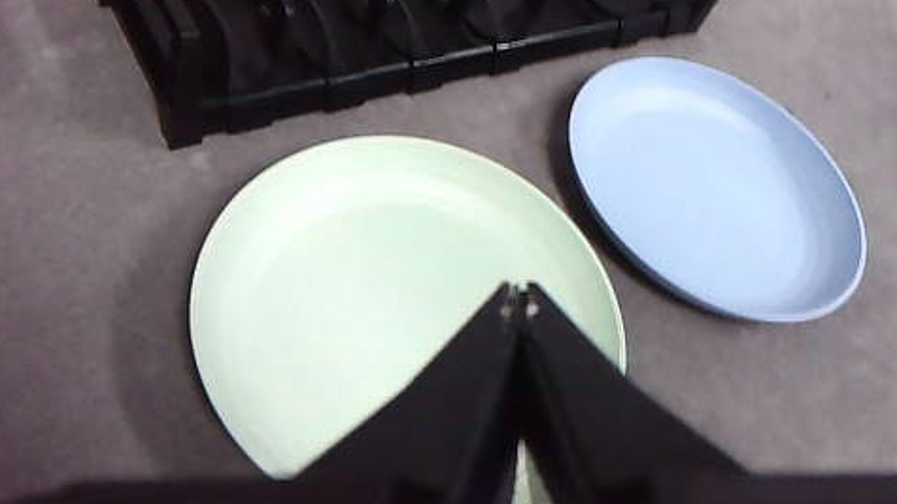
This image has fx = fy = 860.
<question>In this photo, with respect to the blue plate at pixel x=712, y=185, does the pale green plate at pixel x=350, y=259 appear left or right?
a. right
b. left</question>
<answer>b</answer>
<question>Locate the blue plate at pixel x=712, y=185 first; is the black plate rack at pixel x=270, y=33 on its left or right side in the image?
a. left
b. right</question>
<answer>a</answer>
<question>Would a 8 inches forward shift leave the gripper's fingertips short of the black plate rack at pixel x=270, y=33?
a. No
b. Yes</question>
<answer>b</answer>
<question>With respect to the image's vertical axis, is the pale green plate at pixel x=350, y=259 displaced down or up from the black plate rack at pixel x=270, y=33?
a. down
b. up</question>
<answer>a</answer>
